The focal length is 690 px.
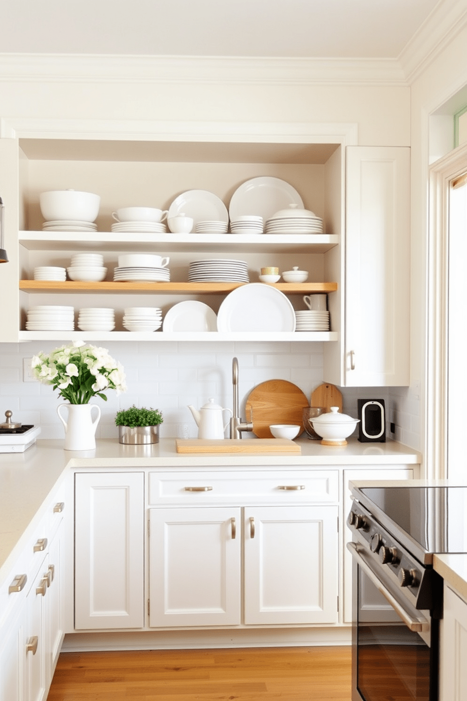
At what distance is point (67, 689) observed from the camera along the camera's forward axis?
274 cm

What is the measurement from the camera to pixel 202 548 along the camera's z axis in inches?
119

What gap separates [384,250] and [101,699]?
2.27 meters

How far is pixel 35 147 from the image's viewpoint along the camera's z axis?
331 centimetres

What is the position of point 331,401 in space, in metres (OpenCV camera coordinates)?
(0.51, 0.27, 3.63)

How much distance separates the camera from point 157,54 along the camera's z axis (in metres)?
3.11

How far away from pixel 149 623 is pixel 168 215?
1.93 metres

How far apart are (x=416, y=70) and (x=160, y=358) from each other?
6.03 feet

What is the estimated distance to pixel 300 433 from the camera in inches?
144

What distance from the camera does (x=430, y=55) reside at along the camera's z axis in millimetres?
2926

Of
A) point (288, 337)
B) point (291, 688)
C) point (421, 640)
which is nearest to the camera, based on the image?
point (421, 640)

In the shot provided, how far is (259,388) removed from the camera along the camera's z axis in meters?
3.62

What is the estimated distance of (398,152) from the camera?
3.25 metres

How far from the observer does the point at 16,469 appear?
2736 millimetres

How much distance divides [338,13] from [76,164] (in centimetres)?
152

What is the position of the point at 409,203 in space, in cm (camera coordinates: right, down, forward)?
(83, -69, 325)

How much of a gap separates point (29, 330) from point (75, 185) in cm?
81

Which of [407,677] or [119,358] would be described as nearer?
[407,677]

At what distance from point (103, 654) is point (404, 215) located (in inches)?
95.7

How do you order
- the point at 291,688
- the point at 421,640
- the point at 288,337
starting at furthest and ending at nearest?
the point at 288,337 → the point at 291,688 → the point at 421,640

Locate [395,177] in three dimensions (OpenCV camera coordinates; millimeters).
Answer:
(764, -815, 3252)

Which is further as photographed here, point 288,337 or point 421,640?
point 288,337

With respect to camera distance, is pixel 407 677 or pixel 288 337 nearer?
pixel 407 677
